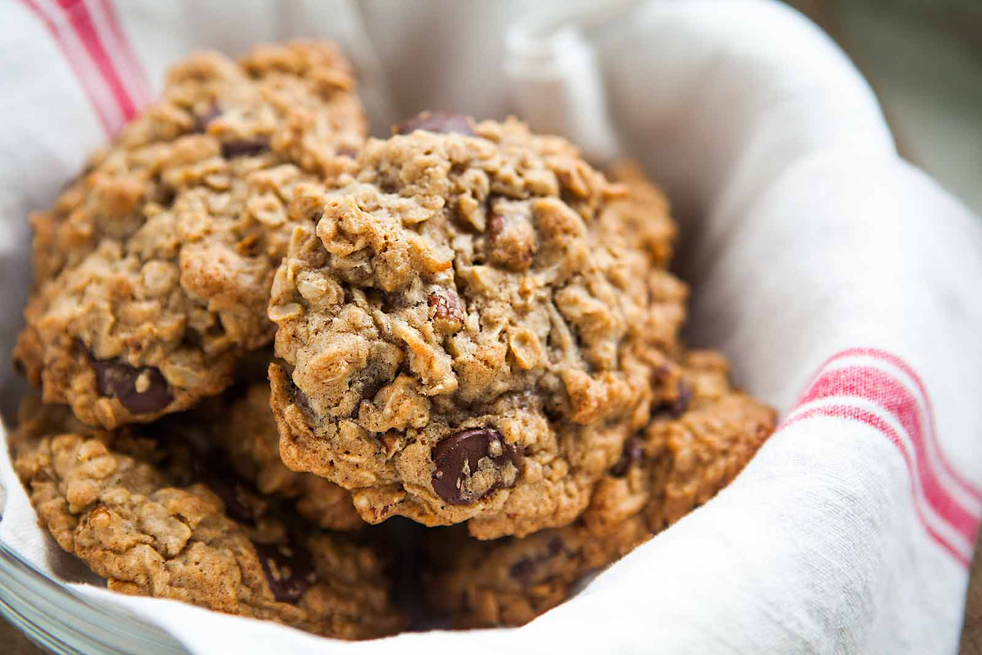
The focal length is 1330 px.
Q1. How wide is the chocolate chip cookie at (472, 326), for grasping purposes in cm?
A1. 6.8

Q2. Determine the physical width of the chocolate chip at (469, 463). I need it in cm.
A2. 1.5

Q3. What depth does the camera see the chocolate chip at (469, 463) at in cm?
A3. 21.5

